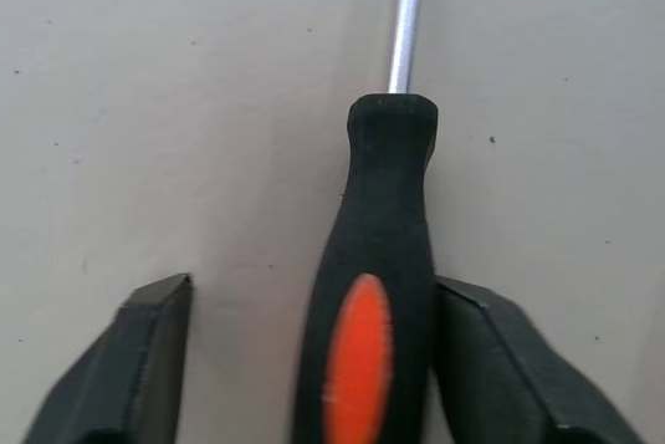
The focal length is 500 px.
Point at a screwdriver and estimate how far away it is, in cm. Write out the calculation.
Location: (371, 317)
Opposite edges: (326, 248), (432, 263)
Apparent size = √((432 - 326)² + (263 - 248)²) = 107 px
True size ≈ 1.9 cm
Distance from the camera = focal length · true size / apparent size = 500 · 1.9 / 107 = 8.9 cm
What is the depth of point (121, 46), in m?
0.113
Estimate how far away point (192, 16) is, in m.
0.113
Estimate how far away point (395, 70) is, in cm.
10.6
